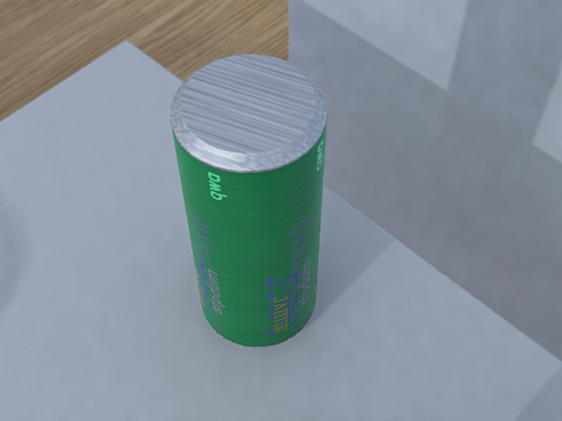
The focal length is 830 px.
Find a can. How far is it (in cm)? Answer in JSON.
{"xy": [253, 193], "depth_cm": 27.3}
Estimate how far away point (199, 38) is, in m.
1.738
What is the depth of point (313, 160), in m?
0.276
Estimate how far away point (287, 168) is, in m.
0.268
